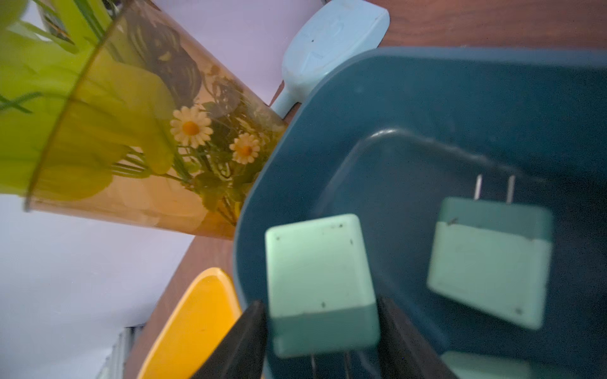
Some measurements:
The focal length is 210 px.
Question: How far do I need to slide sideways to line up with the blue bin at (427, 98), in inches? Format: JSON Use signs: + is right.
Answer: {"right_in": 2.7}

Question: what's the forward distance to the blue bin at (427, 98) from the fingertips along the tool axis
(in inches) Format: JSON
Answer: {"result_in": 3.1}

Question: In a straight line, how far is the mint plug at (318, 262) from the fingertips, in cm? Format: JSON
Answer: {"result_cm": 2.8}

